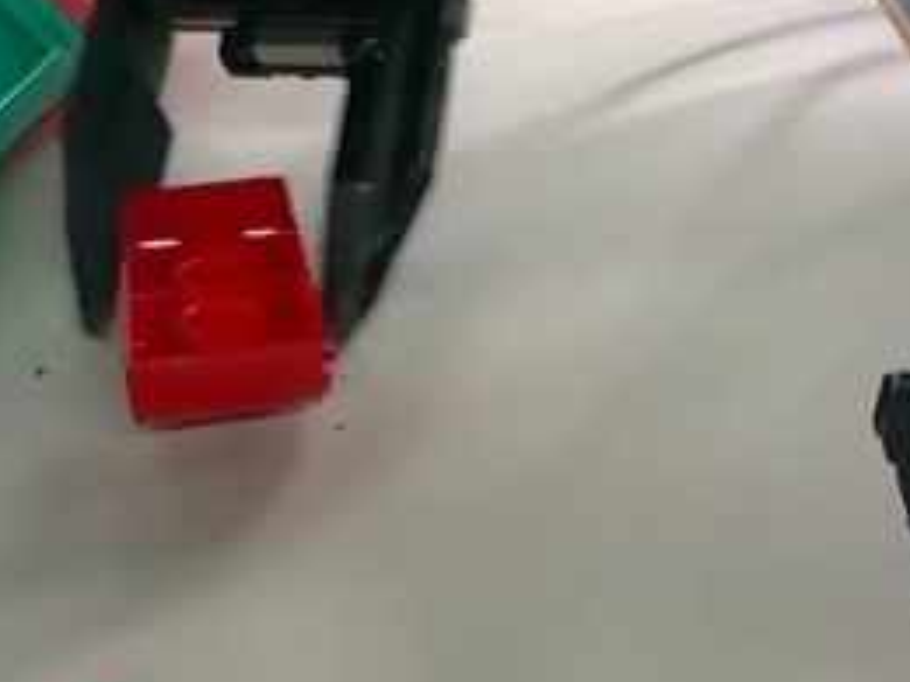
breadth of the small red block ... 3.2 cm
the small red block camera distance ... 22.2 cm
